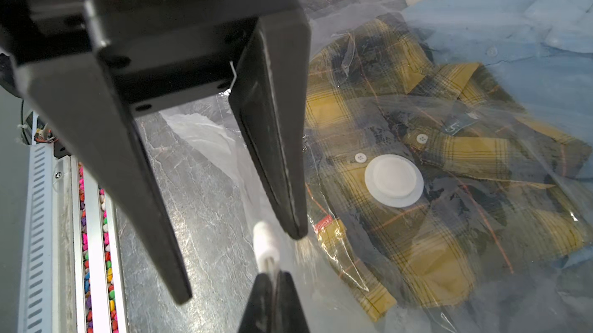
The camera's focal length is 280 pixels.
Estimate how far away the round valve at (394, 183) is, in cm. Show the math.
Actual size ~ 5.6 cm
Opposite edges: (394, 154), (394, 207)
Apparent size = 207 - 154 = 53 px
Depth = focal length * actual size / apparent size = 280 * 5.6 / 53 = 29.6 cm
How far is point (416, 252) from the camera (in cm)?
27.4
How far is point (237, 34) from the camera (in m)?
0.10
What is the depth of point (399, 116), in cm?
34.9
